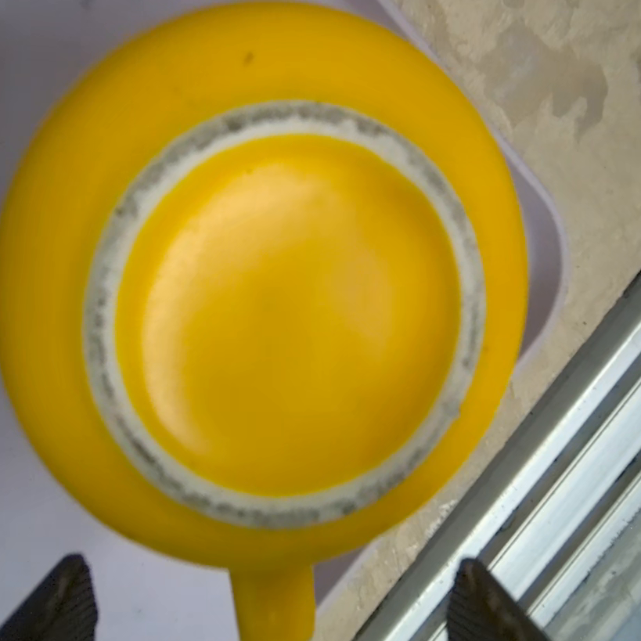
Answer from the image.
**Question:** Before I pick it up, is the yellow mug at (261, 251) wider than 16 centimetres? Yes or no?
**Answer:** No

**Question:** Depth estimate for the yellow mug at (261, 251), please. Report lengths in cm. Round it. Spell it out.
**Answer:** Six centimetres

